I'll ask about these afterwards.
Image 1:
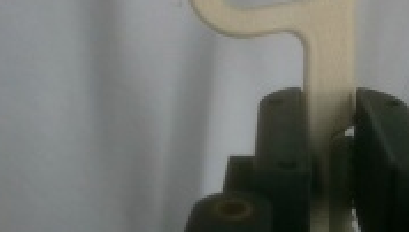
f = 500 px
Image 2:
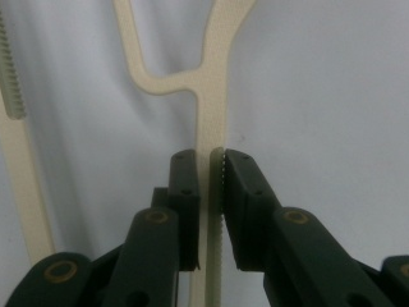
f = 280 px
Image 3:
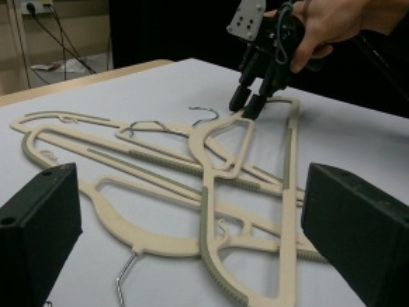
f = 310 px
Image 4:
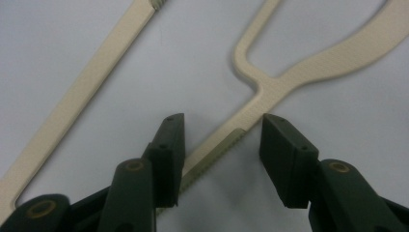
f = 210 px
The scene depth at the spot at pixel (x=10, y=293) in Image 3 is 2.4 in.
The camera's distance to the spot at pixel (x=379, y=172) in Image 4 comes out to 4.2 in.
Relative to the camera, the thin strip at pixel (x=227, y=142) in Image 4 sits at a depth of 4.2 in.
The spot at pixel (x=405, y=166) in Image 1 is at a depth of 2.9 in.
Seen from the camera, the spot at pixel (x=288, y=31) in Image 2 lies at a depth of 5.0 in.
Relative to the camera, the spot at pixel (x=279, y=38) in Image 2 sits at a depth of 5.0 in.
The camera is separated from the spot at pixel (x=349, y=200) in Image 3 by 3.3 in.
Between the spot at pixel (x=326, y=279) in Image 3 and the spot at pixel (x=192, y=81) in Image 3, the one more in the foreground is the spot at pixel (x=326, y=279) in Image 3.
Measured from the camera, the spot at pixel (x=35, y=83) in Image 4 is 4.3 in away.
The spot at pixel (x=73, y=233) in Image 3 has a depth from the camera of 3.5 in.
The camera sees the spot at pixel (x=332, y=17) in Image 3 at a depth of 15.6 in.
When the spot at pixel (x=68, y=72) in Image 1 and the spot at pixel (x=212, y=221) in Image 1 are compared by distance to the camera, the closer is the spot at pixel (x=212, y=221) in Image 1.
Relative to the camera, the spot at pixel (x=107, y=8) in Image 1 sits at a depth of 6.4 in.
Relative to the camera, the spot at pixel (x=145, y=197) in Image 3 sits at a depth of 11.5 in.
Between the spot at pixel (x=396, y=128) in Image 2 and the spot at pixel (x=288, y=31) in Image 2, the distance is 2.8 in.
